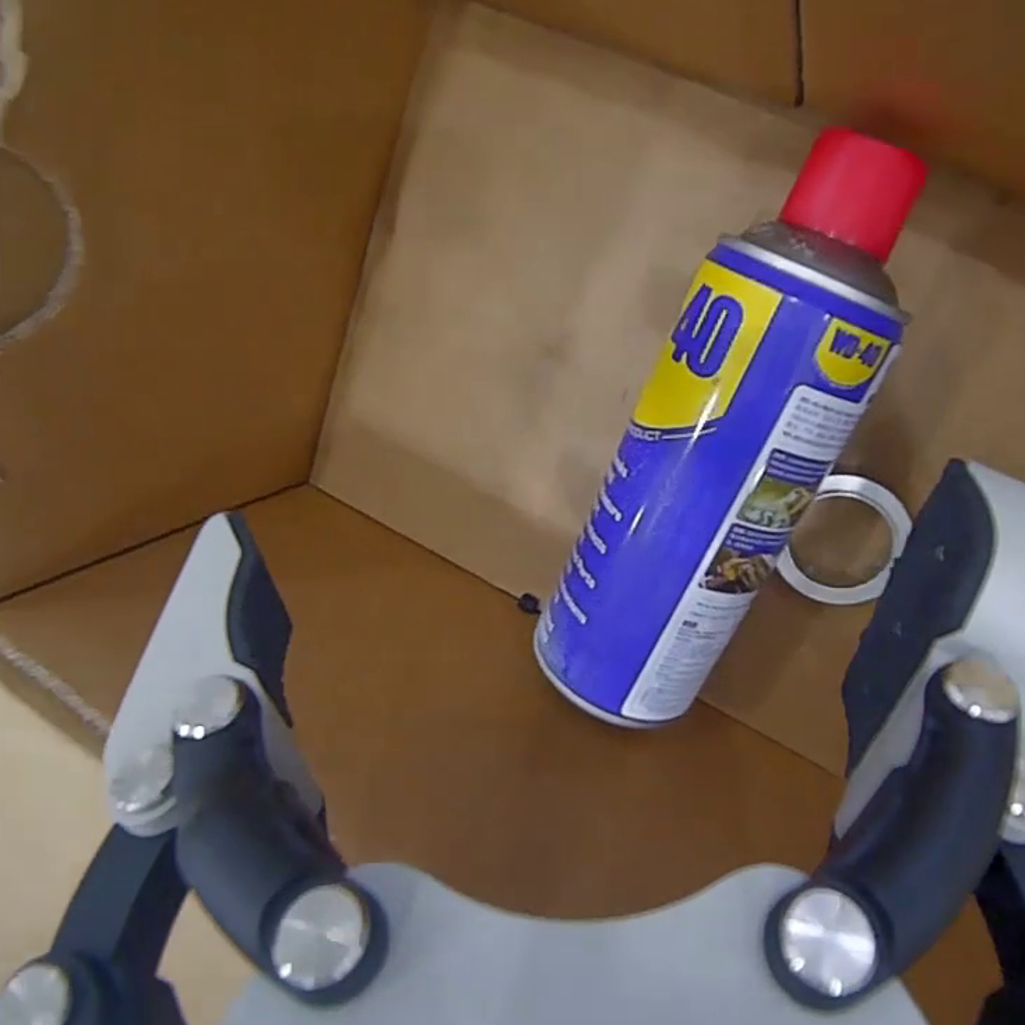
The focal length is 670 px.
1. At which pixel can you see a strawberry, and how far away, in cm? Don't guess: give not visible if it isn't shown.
not visible
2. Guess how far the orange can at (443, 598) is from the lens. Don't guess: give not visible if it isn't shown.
not visible
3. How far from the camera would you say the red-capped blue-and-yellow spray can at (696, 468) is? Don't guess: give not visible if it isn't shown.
19.2 cm.
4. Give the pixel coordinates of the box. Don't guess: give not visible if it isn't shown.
(192, 189)
